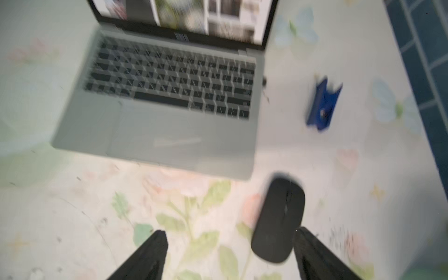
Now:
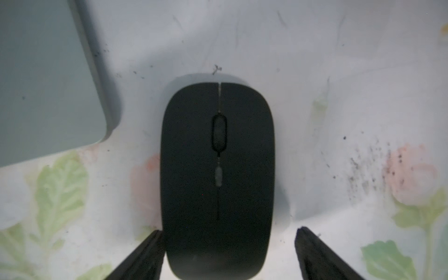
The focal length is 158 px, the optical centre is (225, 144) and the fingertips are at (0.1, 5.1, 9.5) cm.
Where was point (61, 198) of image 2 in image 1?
[216, 194]
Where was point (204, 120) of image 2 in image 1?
[284, 191]
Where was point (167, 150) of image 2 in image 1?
[267, 195]
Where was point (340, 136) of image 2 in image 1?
[328, 218]
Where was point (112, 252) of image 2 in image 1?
[223, 226]
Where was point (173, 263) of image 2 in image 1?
[254, 239]
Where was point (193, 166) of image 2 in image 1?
[275, 204]
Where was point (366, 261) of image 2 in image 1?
out of view
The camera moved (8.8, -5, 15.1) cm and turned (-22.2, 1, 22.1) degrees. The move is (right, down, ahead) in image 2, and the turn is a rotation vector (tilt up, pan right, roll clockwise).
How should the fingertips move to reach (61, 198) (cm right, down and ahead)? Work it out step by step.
Same point in image 1: (216, 194)
Lens distortion: small
Without the rotation = (216, 194) rotated by (22.2, -1, -22.1) degrees = (221, 133)
Shift in x = 221 - 61 = 160 px
Pixels from centre = 221 - 225 = -4 px
Depth = (focal length * move right - pixels from centre * move ahead) / shift = (158 * 8.8 - (-4) * 15.1) / 160 = (1390.4 - (-60.4)) / 160 = 1450.8 / 160 = 9.1 cm
Right of the camera ~ -9.5 cm
Down from the camera ~ 2.9 cm
Offset = (right, down, depth) - fingertips = (-9.5, 2.9, 9.1) - (0.1, 5.1, 9.5) = (-9.6, -2.2, -0.4) cm
Between the fingers? no
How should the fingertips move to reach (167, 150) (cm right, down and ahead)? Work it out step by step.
Same point in image 1: (267, 195)
Lens distortion: small
Without the rotation = (267, 195) rotated by (22.2, -1, -22.1) degrees = (267, 115)
Shift in x = 267 - 167 = 100 px
Pixels from centre = 267 - 225 = 42 px
Depth = (focal length * move right - pixels from centre * move ahead) / shift = (158 * 8.8 - 42 * 15.1) / 100 = (1390.4 - 634.2) / 100 = 756.2 / 100 = 7.6 cm
Right of the camera = (x - centre x) * depth / focal length = (167 - 225) * 7.6 / 158 = -2.8 cm
Down from the camera = (y - centre y) * depth / focal length = (150 - 144) * 7.6 / 158 = 0.3 cm
Offset = (right, down, depth) - fingertips = (-2.8, 0.3, 7.6) - (0.1, 5.1, 9.5) = (-2.9, -4.8, -1.9) cm
Between the fingers? no
